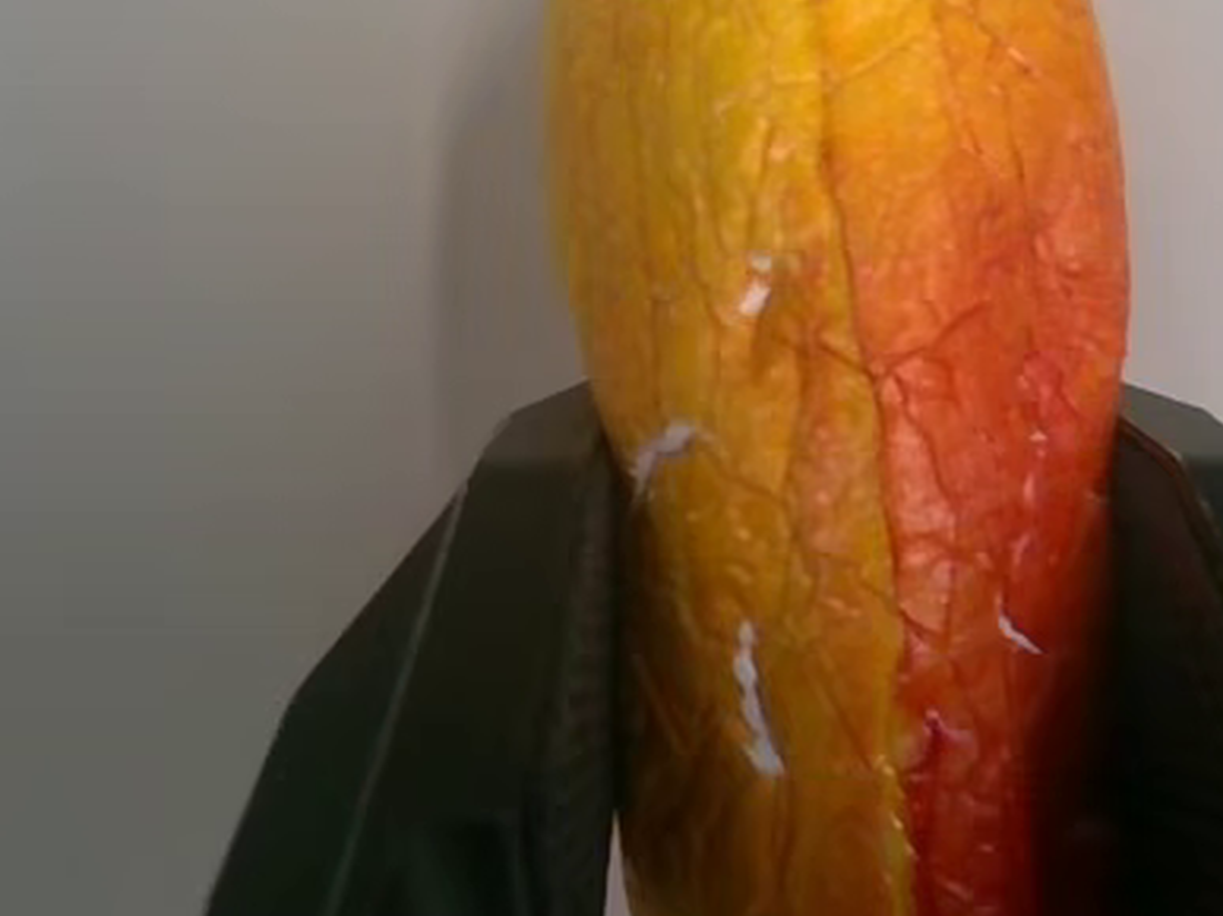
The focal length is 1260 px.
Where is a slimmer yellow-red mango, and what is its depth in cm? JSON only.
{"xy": [845, 238], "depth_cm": 6.7}
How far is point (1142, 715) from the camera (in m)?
0.071
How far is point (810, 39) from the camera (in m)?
0.069
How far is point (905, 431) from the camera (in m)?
0.066
